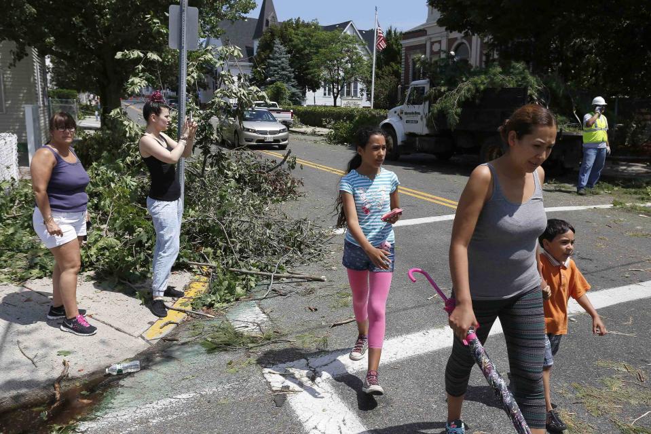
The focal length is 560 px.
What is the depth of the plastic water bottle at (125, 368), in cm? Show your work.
Edge pixels: (105, 370), (140, 365)
True span ~ 26.1 cm
Span in the image = sqrt((140 - 105)**2 + (370 - 365)**2) = 35 px
Distance from the camera = focal length * true span / span in the image = 560 * 26.1 / 35 = 417.6 cm
